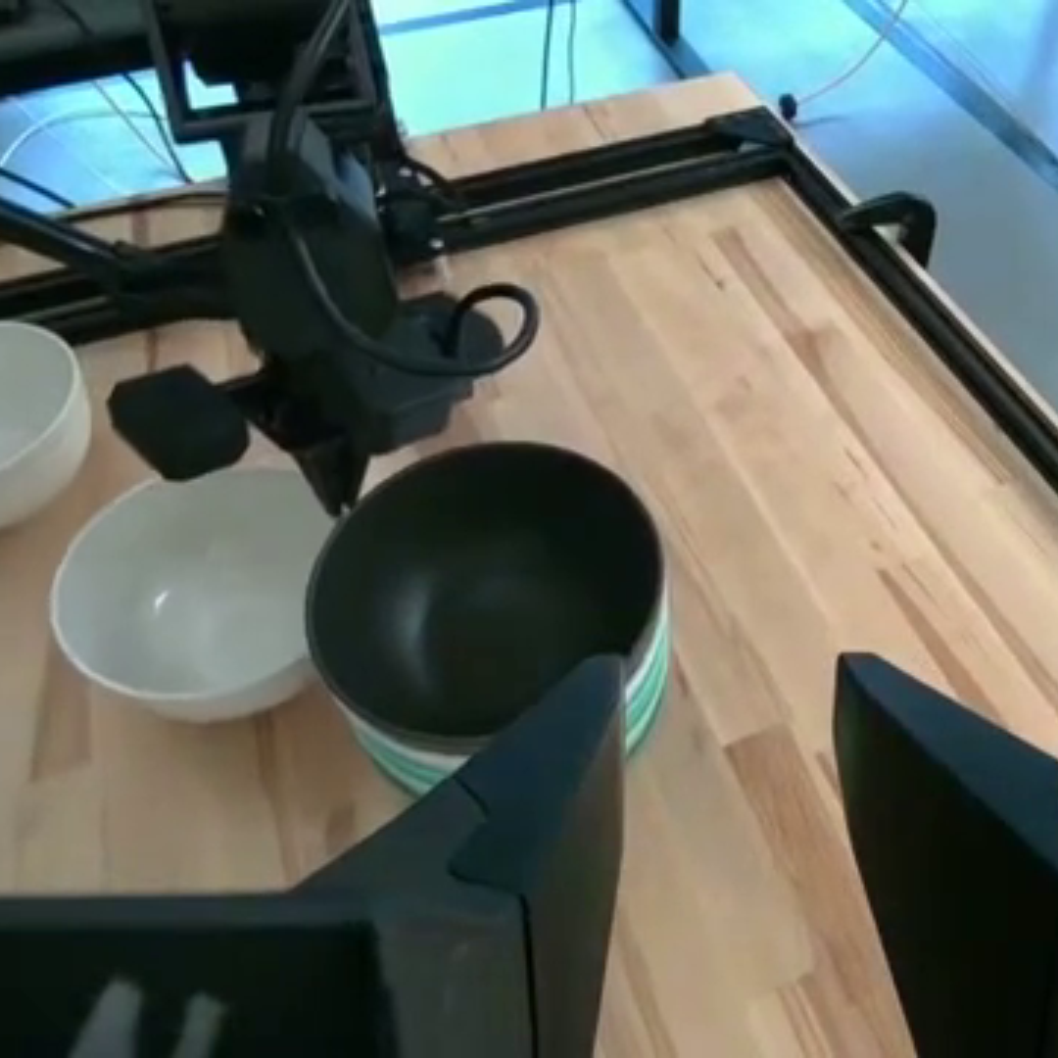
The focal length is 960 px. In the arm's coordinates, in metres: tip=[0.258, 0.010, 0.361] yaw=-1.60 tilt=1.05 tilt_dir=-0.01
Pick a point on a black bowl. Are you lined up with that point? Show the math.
Black bowl: pixel (492, 562)
Where the gripper would land if it went straight down: below the picture
Gap right in the picture ~ -0.095 m
Gap up in the picture ~ 0.229 m
Picture right, in the arm's axes = (cos(yaw), sin(yaw)) = (cos(-1.60), sin(-1.60)) = (-0.029, -1.000)
Picture up, in the arm's axes = (-sin(yaw), cos(yaw)) = (1.000, -0.029)
Move = gap right * picture right + gap up * picture up = -0.095 * (-0.029, -1.000) + 0.229 * (1.000, -0.029) = (0.232, 0.088) m
Goal = tip + move = (0.258, 0.010) + (0.232, 0.088) = (0.490, 0.098) m
Length of the move = sqrt(0.232**2 + 0.088**2) = 0.248 m
Lined up (within 0.02 m)? 0.248 >= 0.02, so no
